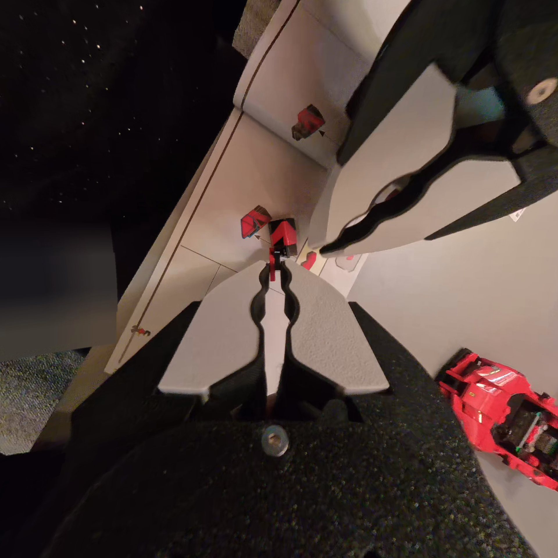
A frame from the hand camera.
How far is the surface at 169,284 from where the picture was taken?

About 5.8in.

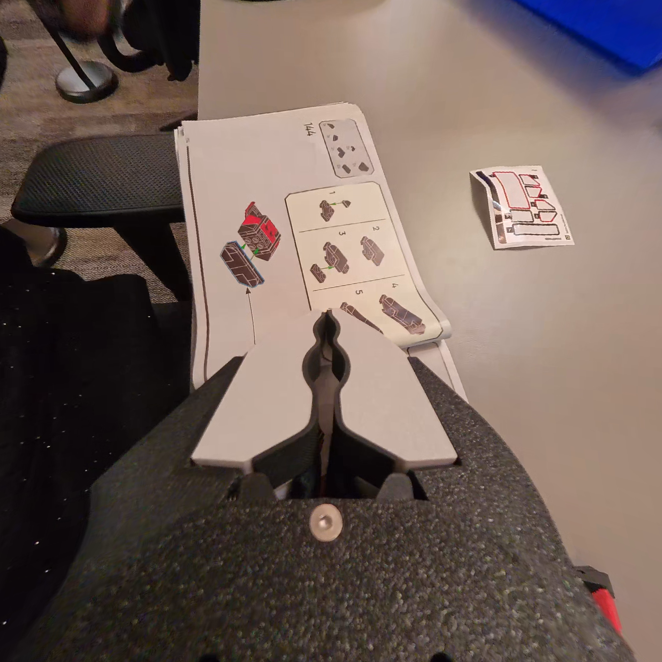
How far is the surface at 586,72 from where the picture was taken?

About 9.1in.

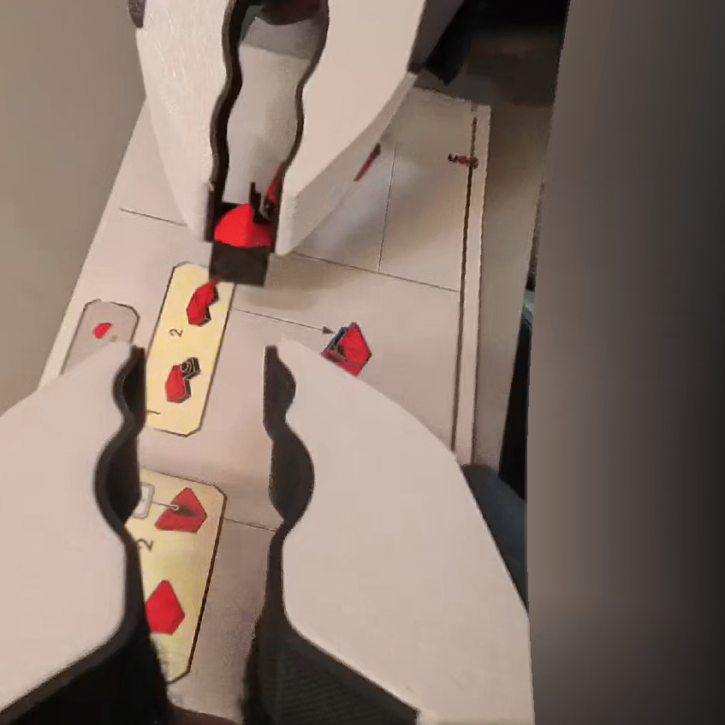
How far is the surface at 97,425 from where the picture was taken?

About 3.8in.

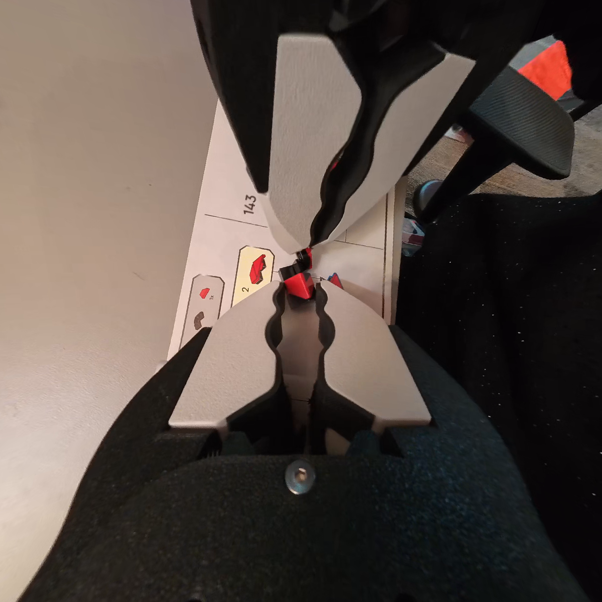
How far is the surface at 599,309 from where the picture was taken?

About 6.3in.

